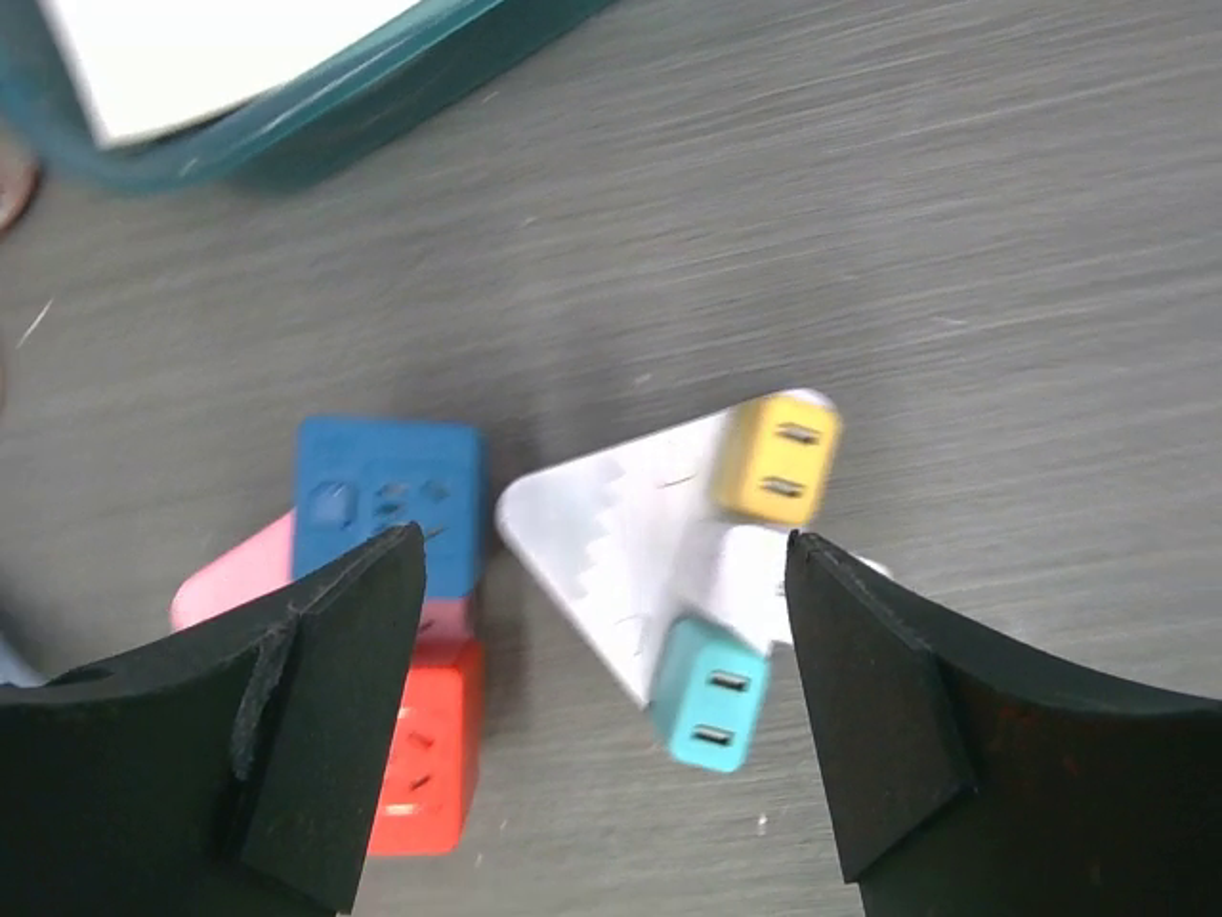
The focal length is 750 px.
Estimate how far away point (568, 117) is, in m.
0.342
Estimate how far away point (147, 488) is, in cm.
35.7
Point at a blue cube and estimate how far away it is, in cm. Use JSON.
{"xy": [371, 476], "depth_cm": 24.6}
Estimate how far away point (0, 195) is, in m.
0.359
